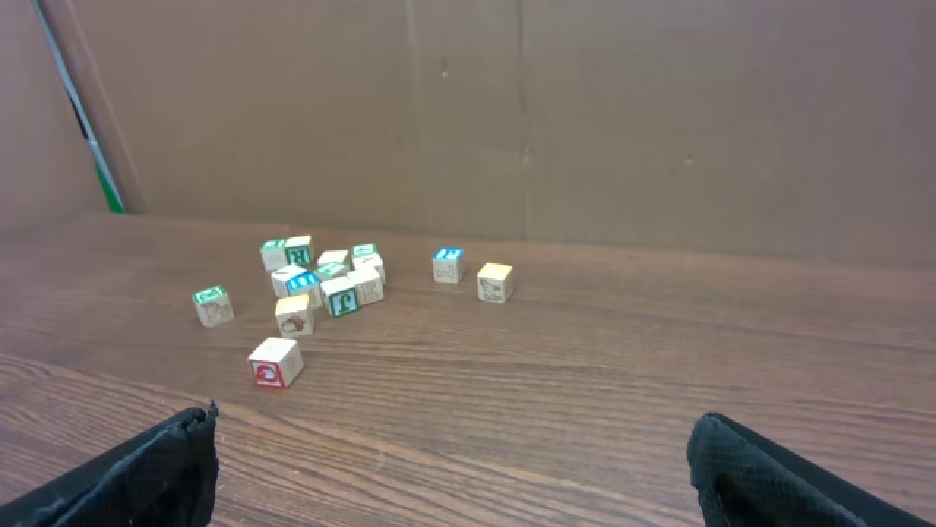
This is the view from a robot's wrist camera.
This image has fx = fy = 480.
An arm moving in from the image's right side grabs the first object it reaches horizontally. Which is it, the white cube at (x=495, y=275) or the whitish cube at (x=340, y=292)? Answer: the white cube
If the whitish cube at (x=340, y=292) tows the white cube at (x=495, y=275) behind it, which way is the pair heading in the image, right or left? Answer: left
